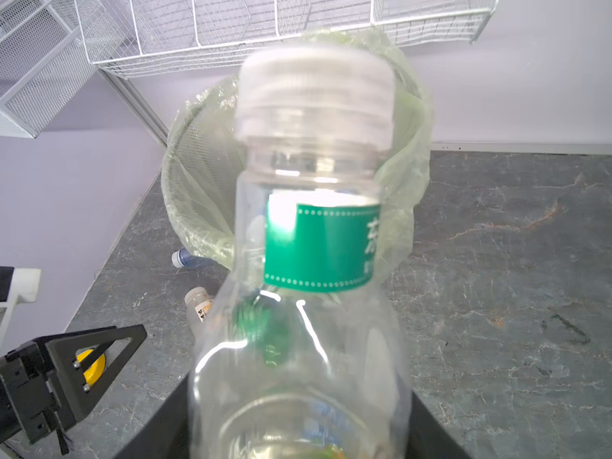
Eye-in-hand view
Q1. What depth does the camera see the spot at x=70, y=184 at? Measure in inches.
A1. 22.0 inches

Q2. So is the spot at x=586, y=75 further from the camera than 30 inches, would you say?
A2. no

Q3. What's the distance to the spot at x=23, y=249 from the camera position? Measure in inches.
A3. 19.3 inches

Q4. I need to know which of the spot at x=148, y=124 and the spot at x=574, y=138 is farther from the camera.
A4. the spot at x=148, y=124

